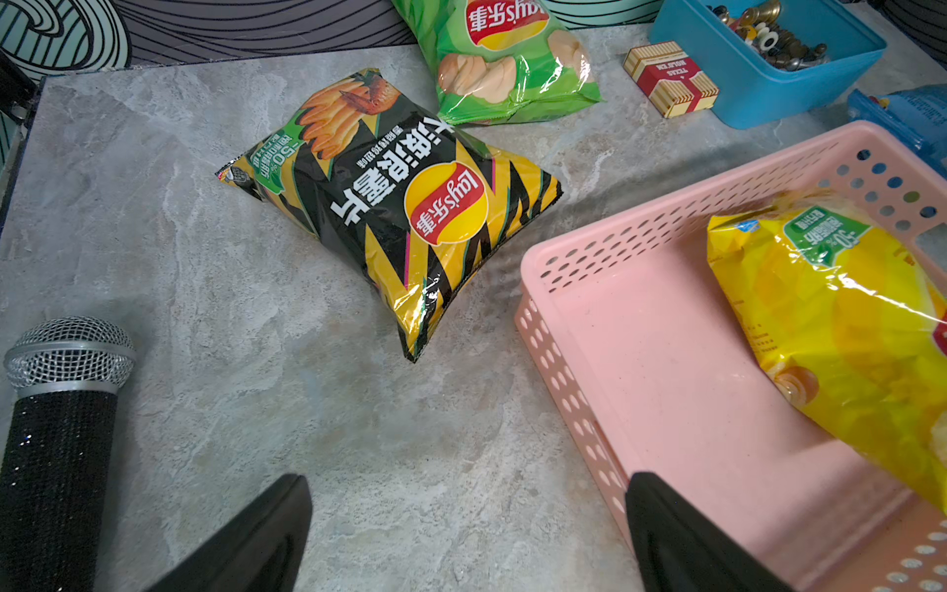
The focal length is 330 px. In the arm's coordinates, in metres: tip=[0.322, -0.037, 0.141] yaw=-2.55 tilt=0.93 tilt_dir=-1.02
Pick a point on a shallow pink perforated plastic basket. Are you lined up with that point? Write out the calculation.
Shallow pink perforated plastic basket: pixel (669, 403)
Spot straight below the gripper: (455, 483)
Error right in the image ≈ 0.158 m
Error up in the image ≈ 0.048 m
Image right, in the arm's axes = (cos(yaw), sin(yaw)) = (cos(-2.55), sin(-2.55)) = (-0.830, -0.558)
Image up, in the arm's axes = (-sin(yaw), cos(yaw)) = (0.558, -0.830)
Move = error right × image right + error up × image up = 0.158 × (-0.830, -0.558) + 0.048 × (0.558, -0.830) = (-0.104, -0.128) m
New position = tip + move = (0.322, -0.037) + (-0.104, -0.128) = (0.218, -0.165) m
Length of the move = √((-0.104)² + (-0.128)²) = 0.165 m
Lined up (within 0.02 m)? 0.165 ≥ 0.02, so no
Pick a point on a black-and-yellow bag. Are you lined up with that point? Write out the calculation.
Black-and-yellow bag: pixel (412, 198)
Spot straight below the gripper: (455, 483)
Error right in the image ≈ -0.033 m
Error up in the image ≈ 0.159 m
Image right, in the arm's axes = (cos(yaw), sin(yaw)) = (cos(-2.55), sin(-2.55)) = (-0.830, -0.558)
Image up, in the arm's axes = (-sin(yaw), cos(yaw)) = (0.558, -0.830)
Move = error right × image right + error up × image up = -0.033 × (-0.830, -0.558) + 0.159 × (0.558, -0.830) = (0.116, -0.114) m
New position = tip + move = (0.322, -0.037) + (0.116, -0.114) = (0.438, -0.151) m
Length of the move = √(0.116² + (-0.114)²) = 0.163 m
Lined up (within 0.02 m)? 0.163 ≥ 0.02, so no
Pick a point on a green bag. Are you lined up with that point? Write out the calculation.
Green bag: pixel (508, 62)
Spot straight below the gripper: (455, 483)
Error right in the image ≈ 0.040 m
Error up in the image ≈ 0.307 m
Image right, in the arm's axes = (cos(yaw), sin(yaw)) = (cos(-2.55), sin(-2.55)) = (-0.830, -0.558)
Image up, in the arm's axes = (-sin(yaw), cos(yaw)) = (0.558, -0.830)
Move = error right × image right + error up × image up = 0.040 × (-0.830, -0.558) + 0.307 × (0.558, -0.830) = (0.138, -0.277) m
New position = tip + move = (0.322, -0.037) + (0.138, -0.277) = (0.460, -0.314) m
Length of the move = √(0.138² + (-0.277)²) = 0.309 m
Lined up (within 0.02 m)? 0.309 ≥ 0.02, so no
